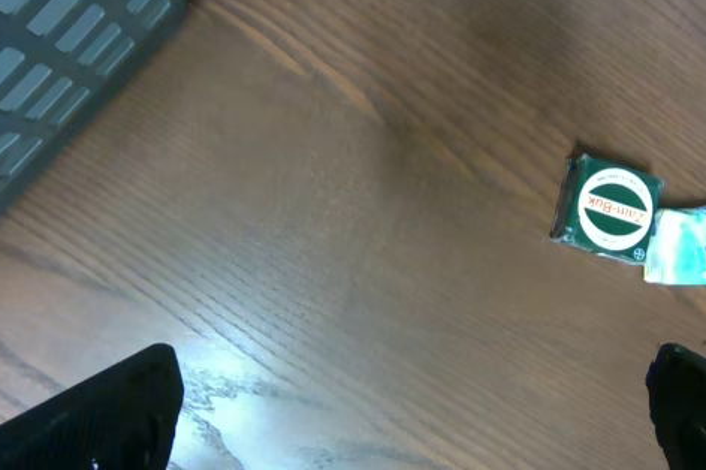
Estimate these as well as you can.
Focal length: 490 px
### How far to the left or right of where the gripper is pointing is the green packet at (608, 202), in mm? Roughly is fine.
134 millimetres to the right

### Looking down the gripper's axis, how far ahead of the tips is the teal packet at (700, 253), in mm? Roughly is fine.
212 millimetres

### How much do the fingers need to go left or right to get in line with the teal packet at (700, 253), in mm? Roughly is fine.
200 millimetres to the right

### Distance of the green packet at (608, 202) from the lens, in mm? Roughly is fine.
330 millimetres

